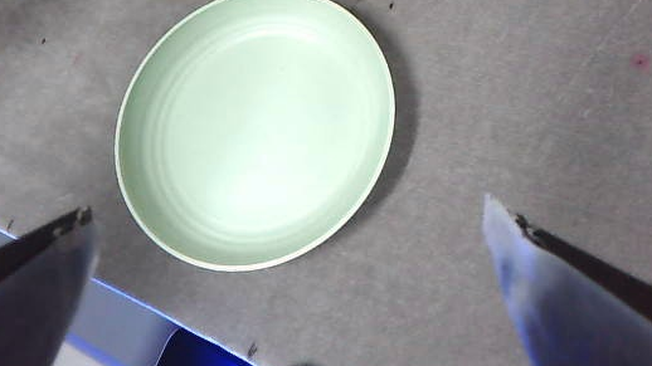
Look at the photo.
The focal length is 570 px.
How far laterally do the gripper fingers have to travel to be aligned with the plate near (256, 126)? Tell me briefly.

2.8 cm left to line up with the plate.

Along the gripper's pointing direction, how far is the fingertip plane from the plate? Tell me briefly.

Roughly 24.7 cm ahead of the tips.

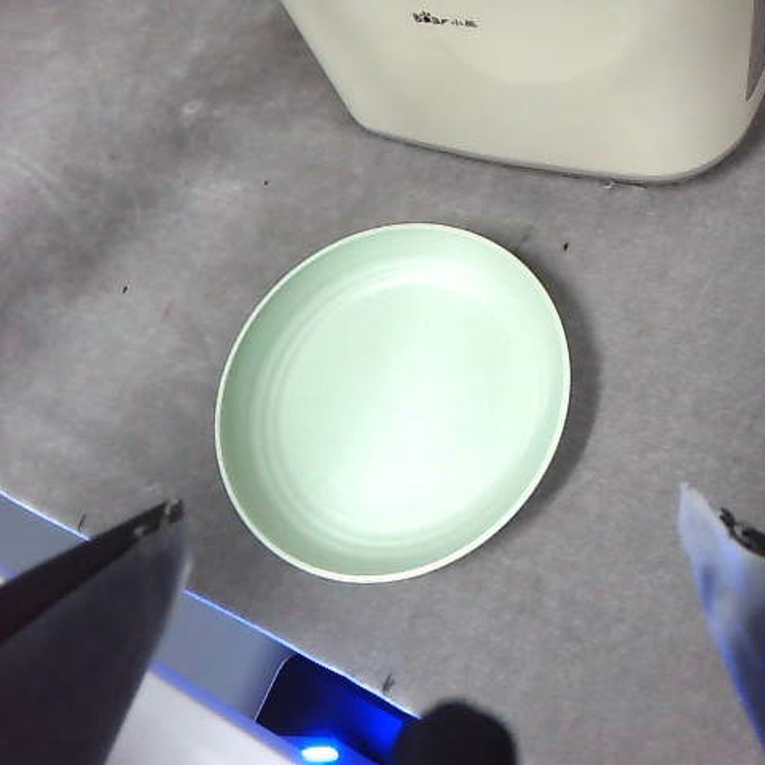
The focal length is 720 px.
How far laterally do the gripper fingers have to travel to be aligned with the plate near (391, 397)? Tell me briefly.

2.8 cm left to line up with the plate.

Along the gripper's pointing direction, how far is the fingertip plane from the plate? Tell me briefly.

Roughly 24.7 cm ahead of the tips.

